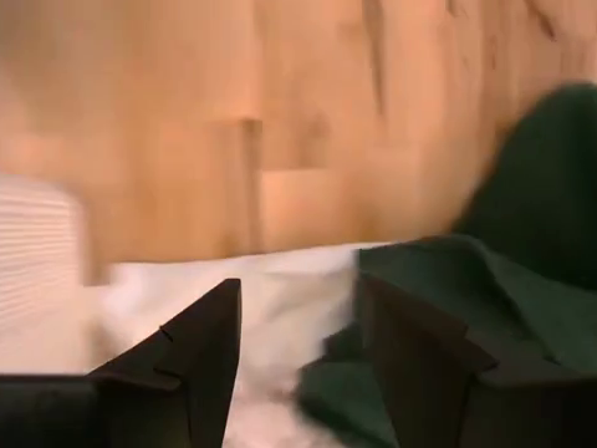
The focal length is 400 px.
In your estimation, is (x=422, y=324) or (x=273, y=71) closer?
(x=422, y=324)

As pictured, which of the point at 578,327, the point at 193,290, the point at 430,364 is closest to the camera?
the point at 430,364

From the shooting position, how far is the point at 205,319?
76mm

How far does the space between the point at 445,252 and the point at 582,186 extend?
70 mm

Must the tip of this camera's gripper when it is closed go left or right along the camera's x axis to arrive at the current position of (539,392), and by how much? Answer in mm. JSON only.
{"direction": "right", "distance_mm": 26}

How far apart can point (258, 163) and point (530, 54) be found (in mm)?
157

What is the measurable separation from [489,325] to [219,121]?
0.183 metres

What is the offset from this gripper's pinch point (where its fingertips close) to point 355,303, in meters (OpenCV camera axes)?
(0.029, 0.022, 0.110)

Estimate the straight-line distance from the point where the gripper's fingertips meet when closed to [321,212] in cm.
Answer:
13.4

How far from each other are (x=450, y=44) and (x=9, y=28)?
0.941ft

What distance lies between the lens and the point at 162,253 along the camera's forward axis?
0.255 metres

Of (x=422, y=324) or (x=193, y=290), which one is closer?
(x=422, y=324)

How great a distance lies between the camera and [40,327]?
0.646 ft

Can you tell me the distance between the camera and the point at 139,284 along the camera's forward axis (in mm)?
240

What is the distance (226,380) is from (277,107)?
18.6cm

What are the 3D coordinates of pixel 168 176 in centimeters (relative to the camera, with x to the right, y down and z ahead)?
(-8.3, -3.1, 25.2)

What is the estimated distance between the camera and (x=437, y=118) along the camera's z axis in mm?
229

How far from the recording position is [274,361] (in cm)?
21.9

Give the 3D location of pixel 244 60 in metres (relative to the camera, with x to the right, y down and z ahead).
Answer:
(-0.033, -0.099, 0.241)

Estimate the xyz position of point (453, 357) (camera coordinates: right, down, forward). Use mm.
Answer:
(24, 21, 65)

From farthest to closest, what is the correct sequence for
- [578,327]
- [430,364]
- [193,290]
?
[193,290] → [578,327] → [430,364]

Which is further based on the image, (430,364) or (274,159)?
(274,159)

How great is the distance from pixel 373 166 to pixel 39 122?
22.5 cm

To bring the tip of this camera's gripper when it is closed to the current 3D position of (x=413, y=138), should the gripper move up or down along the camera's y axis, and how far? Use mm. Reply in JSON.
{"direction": "up", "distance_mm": 68}

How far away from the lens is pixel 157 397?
4.6cm

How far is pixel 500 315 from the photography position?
0.637 feet

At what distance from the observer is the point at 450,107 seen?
8.97 inches
